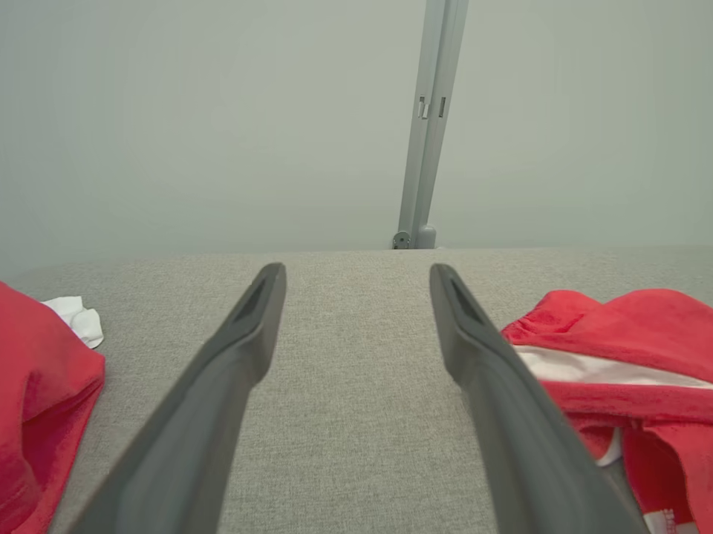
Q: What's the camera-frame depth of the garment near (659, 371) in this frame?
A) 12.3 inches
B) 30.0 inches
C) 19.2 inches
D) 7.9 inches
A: D
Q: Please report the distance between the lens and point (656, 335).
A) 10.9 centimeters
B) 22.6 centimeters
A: B
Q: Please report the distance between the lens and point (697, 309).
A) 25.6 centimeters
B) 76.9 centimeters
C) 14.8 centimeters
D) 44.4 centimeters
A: A
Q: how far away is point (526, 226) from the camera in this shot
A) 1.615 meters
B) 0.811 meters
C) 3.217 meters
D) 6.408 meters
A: B
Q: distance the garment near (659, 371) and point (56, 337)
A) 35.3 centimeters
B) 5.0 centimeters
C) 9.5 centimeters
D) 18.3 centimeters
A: A
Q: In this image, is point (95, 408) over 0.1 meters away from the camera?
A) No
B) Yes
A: B
